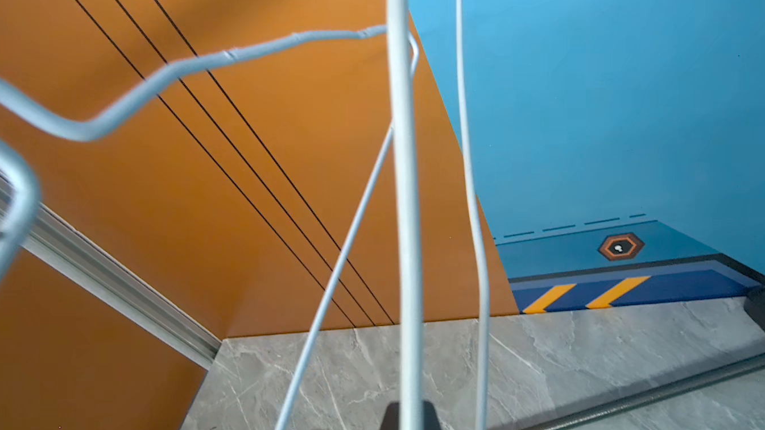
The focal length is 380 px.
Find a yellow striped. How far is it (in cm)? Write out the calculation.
Location: (602, 301)
Edges: (594, 308), (640, 277)
Span in the image = √((640 − 594)² + (308 − 277)²) = 55 px
Real span ≈ 7.1 cm
Distance from the camera = focal length × real span / span in the image = 380 × 7.1 / 55 = 49.1 cm
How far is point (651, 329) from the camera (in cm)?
46.8
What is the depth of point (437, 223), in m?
0.454
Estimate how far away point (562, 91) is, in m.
0.328
